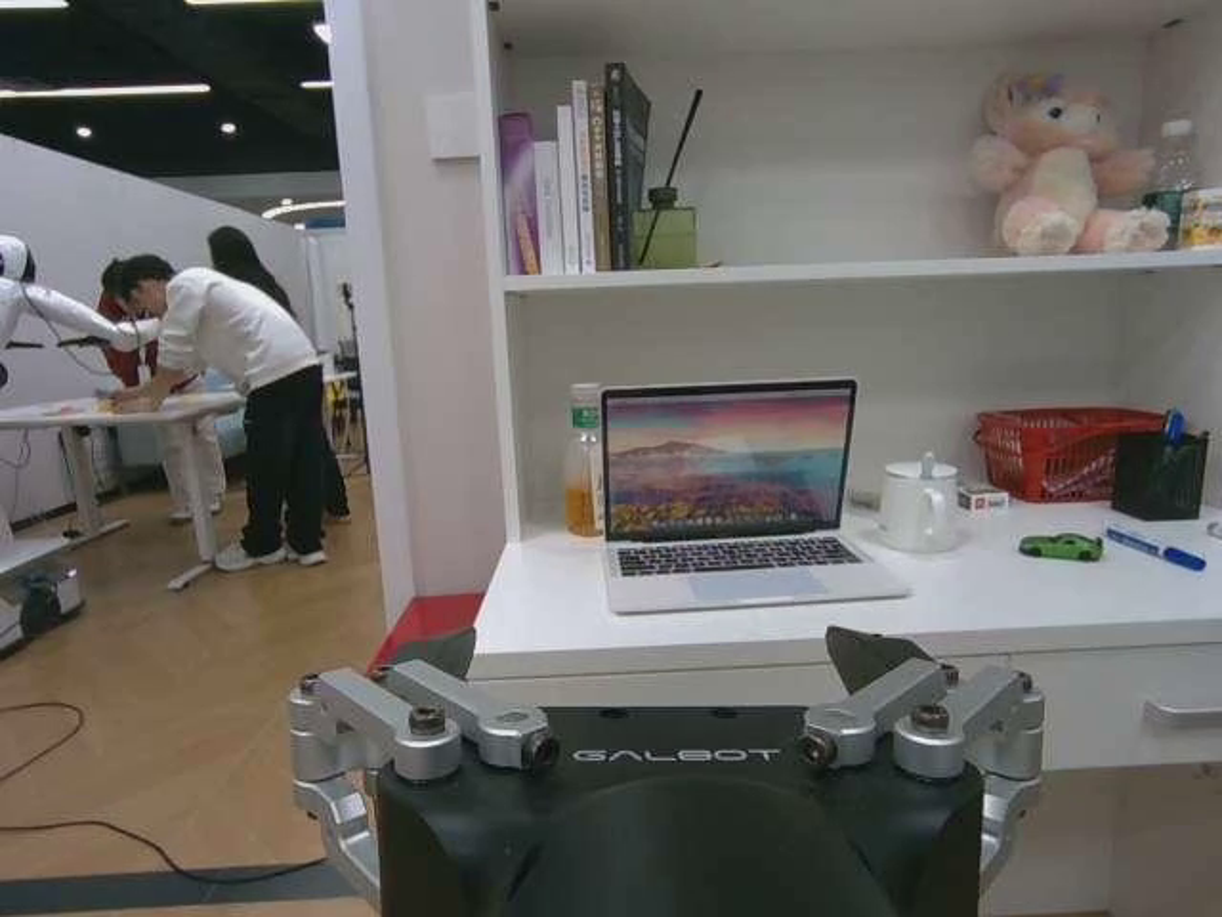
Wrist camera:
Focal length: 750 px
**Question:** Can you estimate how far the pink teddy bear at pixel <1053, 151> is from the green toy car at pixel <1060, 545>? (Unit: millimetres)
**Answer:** 576

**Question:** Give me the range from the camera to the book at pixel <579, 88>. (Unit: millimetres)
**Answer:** 937

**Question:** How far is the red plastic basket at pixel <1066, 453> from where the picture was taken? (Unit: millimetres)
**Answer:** 1057

